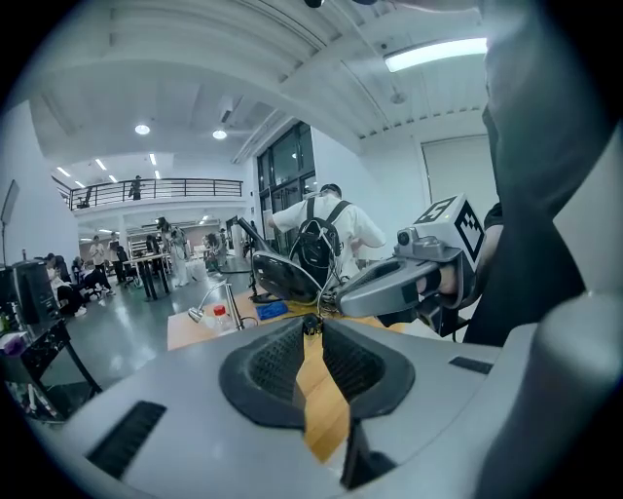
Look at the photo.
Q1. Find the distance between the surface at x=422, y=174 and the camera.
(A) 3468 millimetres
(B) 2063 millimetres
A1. B

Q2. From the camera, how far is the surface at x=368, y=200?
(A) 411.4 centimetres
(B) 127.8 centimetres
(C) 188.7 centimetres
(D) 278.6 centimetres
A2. D

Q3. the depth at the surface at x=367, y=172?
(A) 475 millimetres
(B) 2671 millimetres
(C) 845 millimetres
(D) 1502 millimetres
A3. B

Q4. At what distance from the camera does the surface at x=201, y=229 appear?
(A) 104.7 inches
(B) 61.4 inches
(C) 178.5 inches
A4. C

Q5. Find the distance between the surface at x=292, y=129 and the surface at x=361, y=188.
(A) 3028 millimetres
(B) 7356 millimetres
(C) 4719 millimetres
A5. A

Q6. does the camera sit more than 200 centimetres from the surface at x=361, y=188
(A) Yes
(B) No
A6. A

